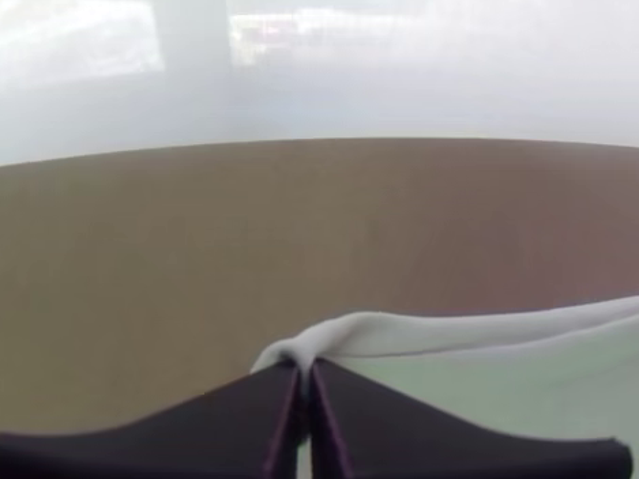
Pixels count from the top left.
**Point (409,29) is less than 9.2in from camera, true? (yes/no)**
No

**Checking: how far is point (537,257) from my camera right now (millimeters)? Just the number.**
274

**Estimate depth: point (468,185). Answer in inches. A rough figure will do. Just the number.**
11

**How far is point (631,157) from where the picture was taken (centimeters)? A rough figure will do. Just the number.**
32

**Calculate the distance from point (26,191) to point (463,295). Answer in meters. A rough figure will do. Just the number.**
0.28

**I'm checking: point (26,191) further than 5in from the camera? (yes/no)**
Yes

